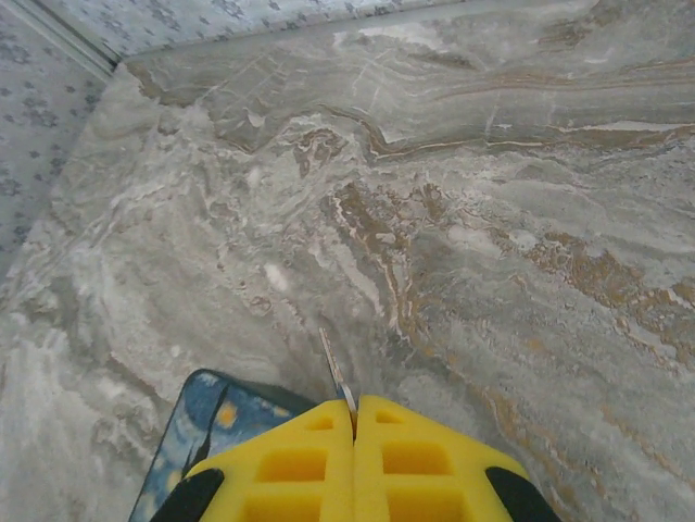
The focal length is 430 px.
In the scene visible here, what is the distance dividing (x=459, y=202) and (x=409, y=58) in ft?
0.504

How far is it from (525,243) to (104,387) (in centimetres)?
38.2

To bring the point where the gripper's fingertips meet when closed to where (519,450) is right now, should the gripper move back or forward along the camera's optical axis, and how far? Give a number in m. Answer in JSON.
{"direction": "forward", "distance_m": 0.133}

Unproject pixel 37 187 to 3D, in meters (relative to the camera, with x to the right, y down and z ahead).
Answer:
(-0.471, -0.112, 0.634)

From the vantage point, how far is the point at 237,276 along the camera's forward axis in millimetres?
364

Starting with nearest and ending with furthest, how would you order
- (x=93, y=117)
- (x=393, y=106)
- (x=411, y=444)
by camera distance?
(x=411, y=444) < (x=393, y=106) < (x=93, y=117)

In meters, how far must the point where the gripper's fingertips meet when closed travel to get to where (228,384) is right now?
0.159

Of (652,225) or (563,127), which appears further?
(563,127)

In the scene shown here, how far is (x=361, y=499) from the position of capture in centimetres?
5.7

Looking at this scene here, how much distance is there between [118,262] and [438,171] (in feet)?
1.139

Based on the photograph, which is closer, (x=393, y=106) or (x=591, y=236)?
(x=591, y=236)

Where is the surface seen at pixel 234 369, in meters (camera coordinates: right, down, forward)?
(-0.090, 0.084, 0.331)

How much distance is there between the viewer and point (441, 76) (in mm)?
341

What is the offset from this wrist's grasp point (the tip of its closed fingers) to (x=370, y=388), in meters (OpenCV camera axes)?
(0.013, 0.047, 0.182)

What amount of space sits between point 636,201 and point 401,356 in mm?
166

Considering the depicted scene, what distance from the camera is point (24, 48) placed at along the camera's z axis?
1.951 feet

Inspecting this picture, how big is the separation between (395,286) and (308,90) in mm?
226

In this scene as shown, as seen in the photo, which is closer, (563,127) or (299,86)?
(563,127)

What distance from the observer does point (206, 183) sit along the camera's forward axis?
429 millimetres

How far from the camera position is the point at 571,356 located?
0.756 ft

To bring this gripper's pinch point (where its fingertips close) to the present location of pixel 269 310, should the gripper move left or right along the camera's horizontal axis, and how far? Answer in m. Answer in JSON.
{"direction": "left", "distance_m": 0.064}

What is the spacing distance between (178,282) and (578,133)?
347 mm

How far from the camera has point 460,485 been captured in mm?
60

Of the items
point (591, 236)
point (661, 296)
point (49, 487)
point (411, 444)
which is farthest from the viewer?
point (49, 487)

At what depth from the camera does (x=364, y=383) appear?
279 millimetres

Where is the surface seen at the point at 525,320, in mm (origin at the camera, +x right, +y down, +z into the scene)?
(103, 34, 248)

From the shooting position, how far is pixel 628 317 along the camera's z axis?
0.738ft
